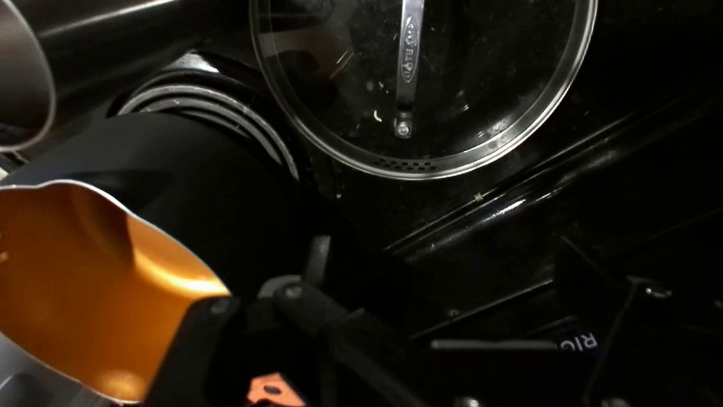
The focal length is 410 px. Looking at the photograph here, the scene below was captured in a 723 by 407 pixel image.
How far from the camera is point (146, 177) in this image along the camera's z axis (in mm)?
267

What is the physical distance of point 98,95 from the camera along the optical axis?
7.76 inches

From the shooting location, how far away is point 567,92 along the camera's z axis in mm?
313

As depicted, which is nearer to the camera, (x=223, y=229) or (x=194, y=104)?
(x=223, y=229)

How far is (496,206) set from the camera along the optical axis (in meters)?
0.372

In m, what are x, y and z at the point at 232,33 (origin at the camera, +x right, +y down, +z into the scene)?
(-0.102, -0.132, 0.319)

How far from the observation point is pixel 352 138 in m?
0.352

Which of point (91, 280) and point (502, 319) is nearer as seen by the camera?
point (91, 280)

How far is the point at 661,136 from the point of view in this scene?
1.034 ft

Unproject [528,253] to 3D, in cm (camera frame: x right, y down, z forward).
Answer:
(15.4, 4.6, 39.0)

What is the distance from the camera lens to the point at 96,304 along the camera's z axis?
0.351 meters

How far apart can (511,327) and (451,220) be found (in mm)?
151

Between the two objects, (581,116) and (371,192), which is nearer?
(581,116)

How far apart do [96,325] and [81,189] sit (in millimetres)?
115

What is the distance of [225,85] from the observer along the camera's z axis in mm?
340

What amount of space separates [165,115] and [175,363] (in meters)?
0.292

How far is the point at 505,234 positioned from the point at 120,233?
1.184 feet

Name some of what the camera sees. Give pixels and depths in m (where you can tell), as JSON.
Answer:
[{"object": "round glass lid", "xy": [485, 107]}, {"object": "pot", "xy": [113, 271], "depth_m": 0.377}]
